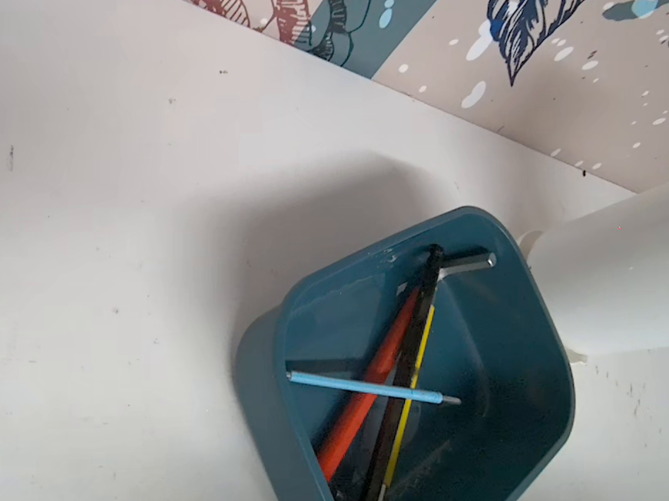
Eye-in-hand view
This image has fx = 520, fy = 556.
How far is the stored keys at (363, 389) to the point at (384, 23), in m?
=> 0.28m or so.
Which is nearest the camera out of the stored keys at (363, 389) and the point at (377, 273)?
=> It looks like the stored keys at (363, 389) is nearer.
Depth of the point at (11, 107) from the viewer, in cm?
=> Looks like 26cm.
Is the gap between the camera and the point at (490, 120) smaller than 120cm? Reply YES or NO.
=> YES
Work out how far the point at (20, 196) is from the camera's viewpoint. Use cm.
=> Estimated at 25cm.
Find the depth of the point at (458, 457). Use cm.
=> Around 40cm.
